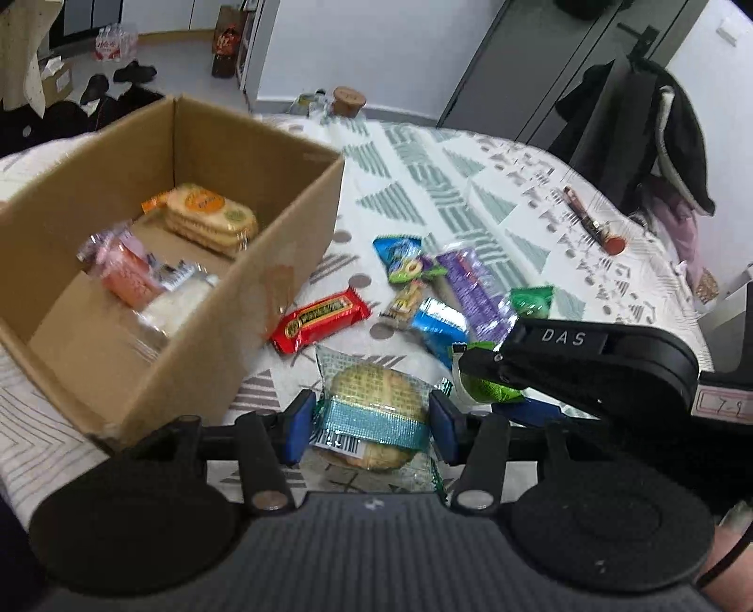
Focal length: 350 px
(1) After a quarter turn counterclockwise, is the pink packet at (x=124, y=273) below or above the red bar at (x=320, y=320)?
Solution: below
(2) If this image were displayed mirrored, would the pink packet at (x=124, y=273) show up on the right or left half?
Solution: right
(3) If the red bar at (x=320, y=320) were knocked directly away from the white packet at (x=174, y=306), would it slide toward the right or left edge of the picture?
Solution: right
